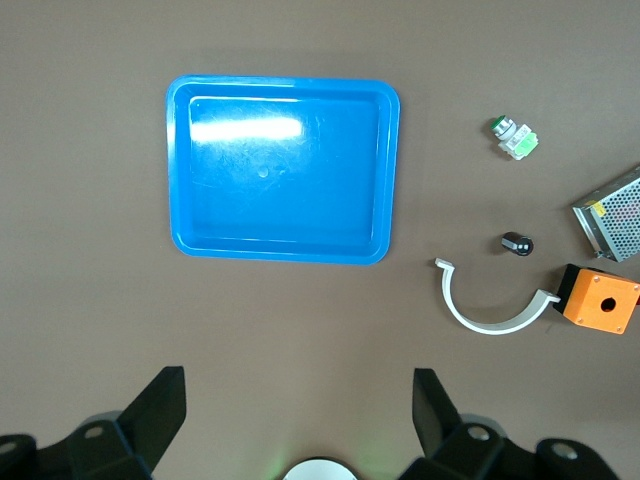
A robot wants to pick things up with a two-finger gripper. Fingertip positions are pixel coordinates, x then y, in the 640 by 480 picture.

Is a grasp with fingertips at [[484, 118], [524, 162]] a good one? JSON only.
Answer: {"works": true}

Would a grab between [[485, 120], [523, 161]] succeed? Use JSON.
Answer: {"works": true}

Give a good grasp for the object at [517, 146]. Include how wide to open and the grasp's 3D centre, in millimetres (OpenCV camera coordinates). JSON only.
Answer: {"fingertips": [[493, 152], [524, 120]], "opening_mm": 60, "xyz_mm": [270, -156, 559]}

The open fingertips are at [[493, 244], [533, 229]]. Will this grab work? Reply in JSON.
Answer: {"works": true}

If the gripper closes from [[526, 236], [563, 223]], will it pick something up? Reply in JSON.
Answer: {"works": false, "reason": "finger_hits_object"}

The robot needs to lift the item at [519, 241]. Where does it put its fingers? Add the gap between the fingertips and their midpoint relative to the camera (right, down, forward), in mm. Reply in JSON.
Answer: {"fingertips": [[506, 256], [522, 228]], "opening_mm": 49, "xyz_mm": [289, -3, 583]}

